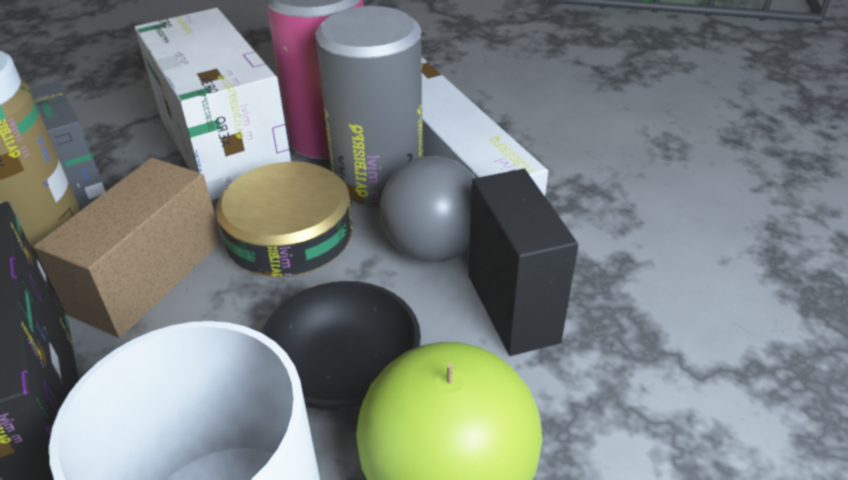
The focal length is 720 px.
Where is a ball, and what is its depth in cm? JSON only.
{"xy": [428, 208], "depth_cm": 42.2}
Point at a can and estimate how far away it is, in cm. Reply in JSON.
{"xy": [371, 96], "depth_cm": 44.8}
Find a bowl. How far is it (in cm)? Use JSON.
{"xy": [342, 339], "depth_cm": 41.5}
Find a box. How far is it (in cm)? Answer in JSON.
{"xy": [214, 96], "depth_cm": 47.3}
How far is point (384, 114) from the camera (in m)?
0.458
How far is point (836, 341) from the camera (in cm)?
41.4
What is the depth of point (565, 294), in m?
0.387
